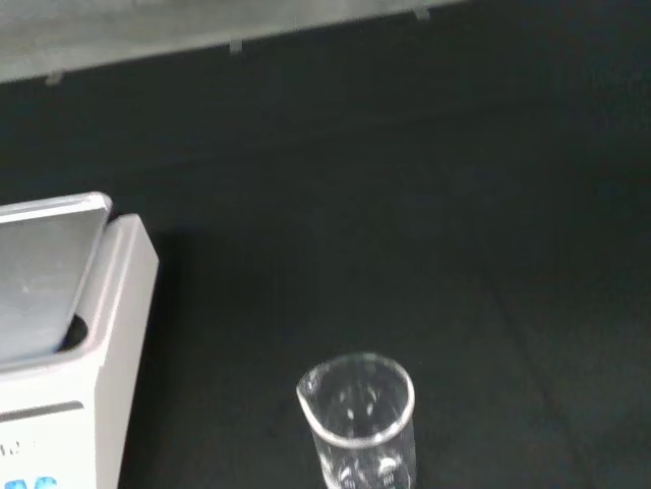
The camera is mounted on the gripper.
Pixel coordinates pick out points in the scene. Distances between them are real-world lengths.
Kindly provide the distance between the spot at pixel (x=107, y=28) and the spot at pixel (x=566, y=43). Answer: around 0.822m
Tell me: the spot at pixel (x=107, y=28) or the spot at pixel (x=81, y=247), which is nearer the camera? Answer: the spot at pixel (x=81, y=247)
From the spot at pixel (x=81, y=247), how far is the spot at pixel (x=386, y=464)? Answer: around 0.256m
